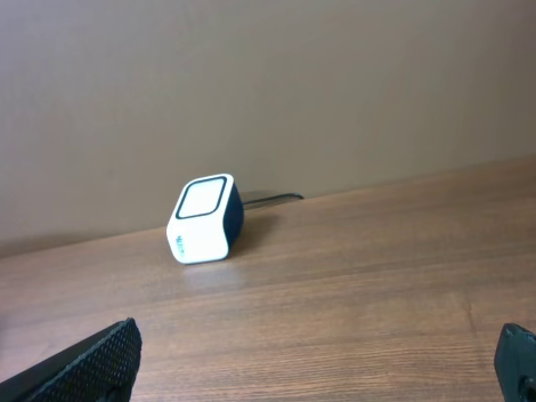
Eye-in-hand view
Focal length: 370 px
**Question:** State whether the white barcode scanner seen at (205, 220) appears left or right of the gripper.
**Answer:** left

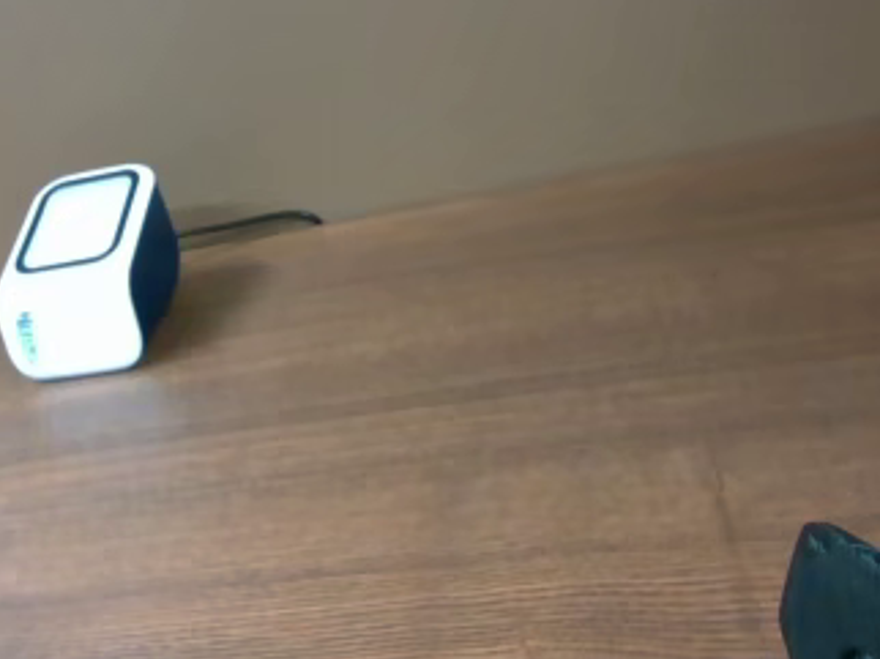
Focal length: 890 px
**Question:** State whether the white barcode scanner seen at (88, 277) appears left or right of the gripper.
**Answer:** left

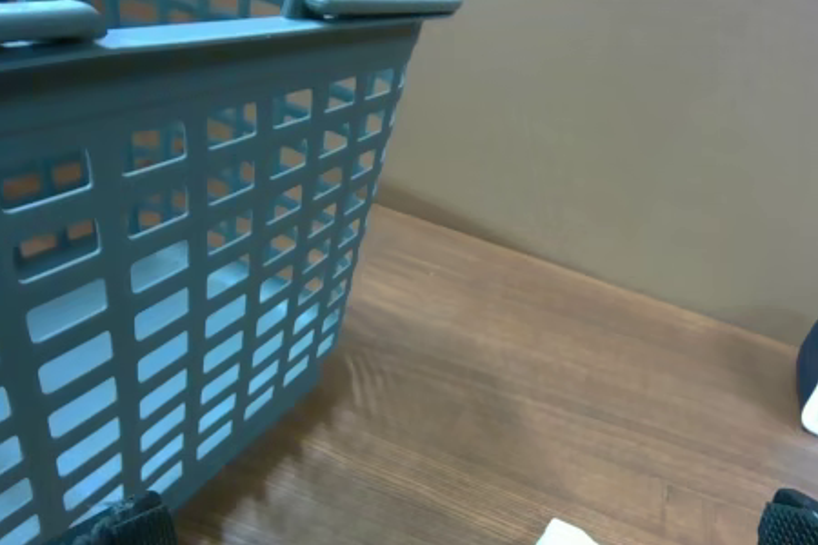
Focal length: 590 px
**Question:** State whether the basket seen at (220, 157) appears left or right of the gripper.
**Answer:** left

